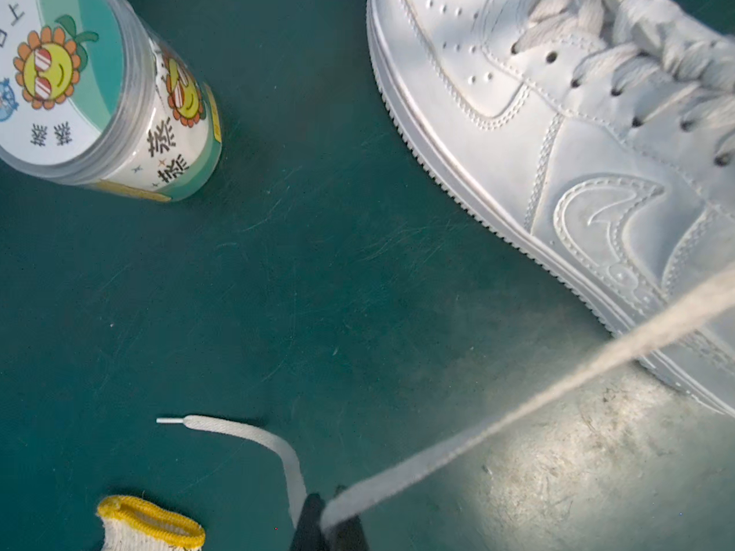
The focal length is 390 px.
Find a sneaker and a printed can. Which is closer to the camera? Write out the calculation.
Sneaker: at (614, 133), depth ~ 14.0 cm
Printed can: at (96, 111), depth ~ 16.3 cm
Depths: 14.0 < 16.3
Closer: sneaker
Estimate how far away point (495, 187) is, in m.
0.178
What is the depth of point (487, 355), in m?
0.222
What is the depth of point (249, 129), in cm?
24.3
